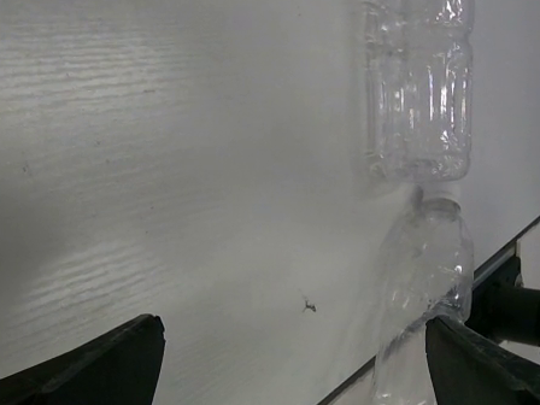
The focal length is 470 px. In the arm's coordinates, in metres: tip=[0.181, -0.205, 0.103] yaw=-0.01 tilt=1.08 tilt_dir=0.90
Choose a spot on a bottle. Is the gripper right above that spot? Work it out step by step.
Bottle: pixel (420, 69)
Where the gripper would land: (136, 287)
Error right in the picture: about 0.187 m
Error up in the picture: about 0.127 m
Picture right, in the arm's axes = (cos(yaw), sin(yaw)) = (cos(-0.01), sin(-0.01)) = (1.000, -0.010)
Picture up, in the arm's axes = (-sin(yaw), cos(yaw)) = (0.010, 1.000)
Move = error right * picture right + error up * picture up = 0.187 * (1.000, -0.010) + 0.127 * (0.010, 1.000) = (0.188, 0.125) m
New position = tip + move = (0.181, -0.205) + (0.188, 0.125) = (0.369, -0.080) m
Length of the move = sqrt(0.188^2 + 0.125^2) = 0.226 m
Lined up (within 0.02 m)? 0.226 >= 0.02, so no
